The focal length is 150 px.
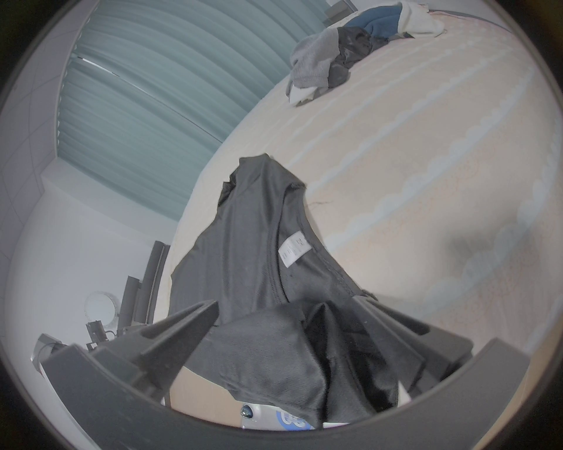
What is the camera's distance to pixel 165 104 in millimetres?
1048

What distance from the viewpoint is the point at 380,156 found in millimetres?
128

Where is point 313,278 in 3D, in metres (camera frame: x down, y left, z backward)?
(0.046, -0.028, -0.127)

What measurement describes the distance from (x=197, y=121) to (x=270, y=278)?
71.02 inches

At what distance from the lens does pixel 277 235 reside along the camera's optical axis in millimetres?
182

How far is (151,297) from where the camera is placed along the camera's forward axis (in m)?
1.485

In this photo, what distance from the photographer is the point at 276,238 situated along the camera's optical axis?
0.589 feet

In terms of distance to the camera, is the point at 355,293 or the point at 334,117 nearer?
the point at 355,293

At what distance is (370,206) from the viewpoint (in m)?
0.120

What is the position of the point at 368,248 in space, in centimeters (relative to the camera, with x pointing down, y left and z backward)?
(1.8, -6.9, -10.9)

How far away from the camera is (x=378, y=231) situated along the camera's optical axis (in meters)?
0.108

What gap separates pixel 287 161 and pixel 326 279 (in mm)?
200

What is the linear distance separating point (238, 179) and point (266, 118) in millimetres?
321

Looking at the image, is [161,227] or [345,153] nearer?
[345,153]

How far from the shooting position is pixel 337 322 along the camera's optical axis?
93 millimetres

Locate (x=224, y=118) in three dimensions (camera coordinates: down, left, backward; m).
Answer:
(-1.077, 0.574, -1.276)

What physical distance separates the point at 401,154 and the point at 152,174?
252.8 centimetres

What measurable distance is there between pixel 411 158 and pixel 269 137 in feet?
1.136

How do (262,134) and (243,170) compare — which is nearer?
(243,170)

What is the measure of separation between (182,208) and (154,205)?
46.3cm

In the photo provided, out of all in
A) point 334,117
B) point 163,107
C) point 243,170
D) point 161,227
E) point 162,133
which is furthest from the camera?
point 161,227

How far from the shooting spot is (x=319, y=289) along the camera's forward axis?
0.118 meters

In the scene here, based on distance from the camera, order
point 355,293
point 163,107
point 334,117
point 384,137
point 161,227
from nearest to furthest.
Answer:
point 355,293, point 384,137, point 334,117, point 163,107, point 161,227
